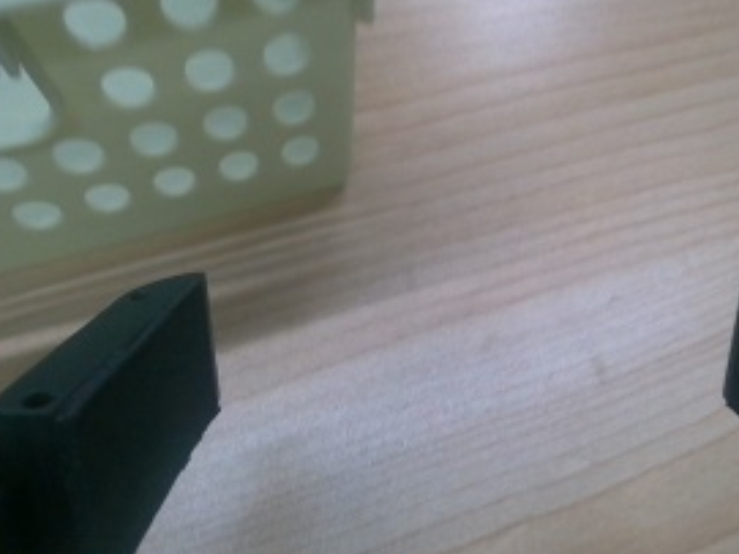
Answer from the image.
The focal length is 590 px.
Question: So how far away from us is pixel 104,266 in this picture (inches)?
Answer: ~6.3 in.

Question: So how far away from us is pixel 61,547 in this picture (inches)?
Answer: ~2.5 in.

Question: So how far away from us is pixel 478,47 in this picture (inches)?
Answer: ~7.8 in.

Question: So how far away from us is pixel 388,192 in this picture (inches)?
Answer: ~6.7 in.

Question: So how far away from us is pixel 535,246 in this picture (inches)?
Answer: ~6.4 in.

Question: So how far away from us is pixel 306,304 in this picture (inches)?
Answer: ~6.1 in.

